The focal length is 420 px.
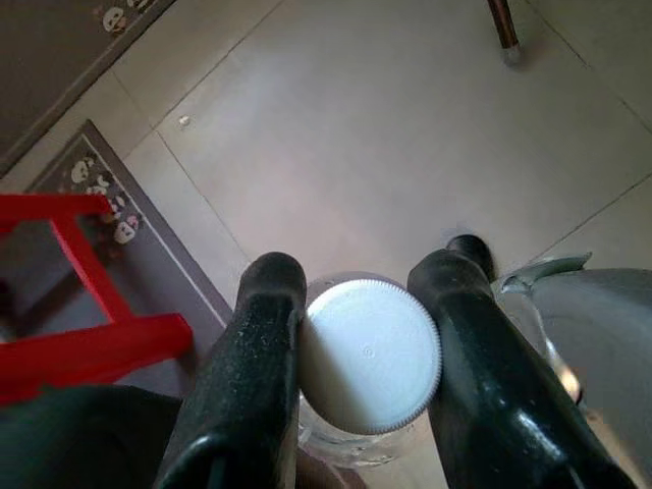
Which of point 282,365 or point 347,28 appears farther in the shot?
point 347,28

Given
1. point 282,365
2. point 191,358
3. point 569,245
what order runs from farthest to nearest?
point 191,358 → point 569,245 → point 282,365

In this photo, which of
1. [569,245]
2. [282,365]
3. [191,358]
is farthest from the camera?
[191,358]

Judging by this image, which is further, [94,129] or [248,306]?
[94,129]

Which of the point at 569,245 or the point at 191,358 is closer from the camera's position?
the point at 569,245

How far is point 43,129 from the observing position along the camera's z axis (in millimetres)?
809

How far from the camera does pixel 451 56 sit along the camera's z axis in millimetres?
591

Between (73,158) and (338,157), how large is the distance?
51.8 cm

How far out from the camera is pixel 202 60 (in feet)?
2.306

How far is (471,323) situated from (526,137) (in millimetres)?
583

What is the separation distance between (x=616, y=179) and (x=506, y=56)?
0.222 m

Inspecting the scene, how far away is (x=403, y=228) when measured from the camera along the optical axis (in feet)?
1.999

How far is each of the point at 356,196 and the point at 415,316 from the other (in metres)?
0.562

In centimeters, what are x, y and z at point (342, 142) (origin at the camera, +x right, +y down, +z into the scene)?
(2.0, -15.5, 63.5)

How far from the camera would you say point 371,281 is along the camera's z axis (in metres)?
0.077

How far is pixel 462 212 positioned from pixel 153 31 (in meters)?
0.616

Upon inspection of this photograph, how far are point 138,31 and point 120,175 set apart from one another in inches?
10.26

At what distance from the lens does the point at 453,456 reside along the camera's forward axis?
0.066 m

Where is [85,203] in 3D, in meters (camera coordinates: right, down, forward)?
(-0.433, -0.071, 0.731)

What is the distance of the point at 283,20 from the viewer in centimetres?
66.1

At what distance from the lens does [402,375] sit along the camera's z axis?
0.237ft

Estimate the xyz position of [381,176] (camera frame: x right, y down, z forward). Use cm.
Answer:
(7.7, -9.9, 61.9)

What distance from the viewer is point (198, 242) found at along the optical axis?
0.708m
